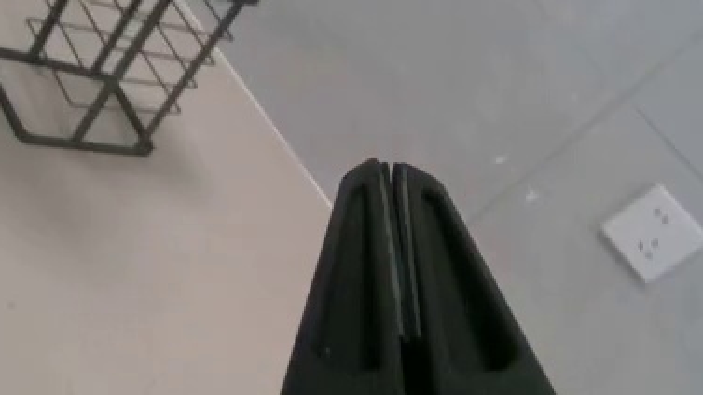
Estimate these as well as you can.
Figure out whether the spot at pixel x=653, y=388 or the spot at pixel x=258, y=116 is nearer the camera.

The spot at pixel x=653, y=388.

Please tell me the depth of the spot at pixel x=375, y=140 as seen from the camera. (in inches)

Around 33.6 in.

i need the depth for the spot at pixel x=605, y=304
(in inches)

Around 28.0 in.

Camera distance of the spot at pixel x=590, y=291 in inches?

Around 28.3 in.

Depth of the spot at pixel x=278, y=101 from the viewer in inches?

Around 36.3 in.

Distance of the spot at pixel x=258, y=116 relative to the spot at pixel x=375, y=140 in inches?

Around 7.3 in.

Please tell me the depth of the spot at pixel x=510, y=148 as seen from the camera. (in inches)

Around 30.0 in.

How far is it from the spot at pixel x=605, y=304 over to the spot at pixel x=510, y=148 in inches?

Around 8.5 in.

